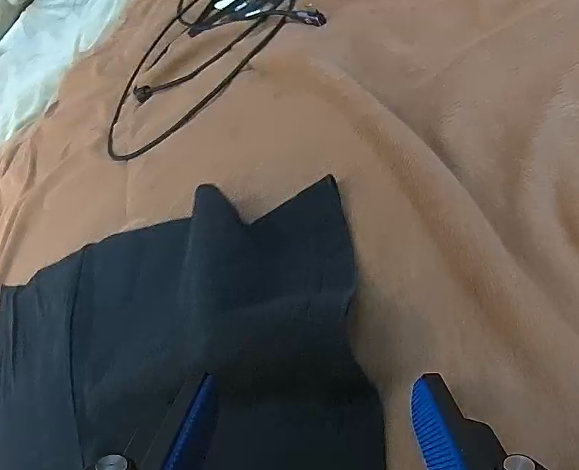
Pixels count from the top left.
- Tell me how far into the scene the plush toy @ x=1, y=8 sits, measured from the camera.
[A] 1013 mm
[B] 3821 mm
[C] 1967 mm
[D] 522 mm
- A
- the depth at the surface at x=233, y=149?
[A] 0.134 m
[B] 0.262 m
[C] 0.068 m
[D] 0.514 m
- B
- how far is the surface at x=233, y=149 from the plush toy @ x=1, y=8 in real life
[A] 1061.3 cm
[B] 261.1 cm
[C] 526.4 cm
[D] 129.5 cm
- D
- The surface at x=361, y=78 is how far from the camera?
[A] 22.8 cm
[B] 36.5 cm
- A
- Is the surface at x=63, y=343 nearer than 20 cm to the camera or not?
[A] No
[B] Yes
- A
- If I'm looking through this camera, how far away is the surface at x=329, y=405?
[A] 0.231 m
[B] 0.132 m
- B
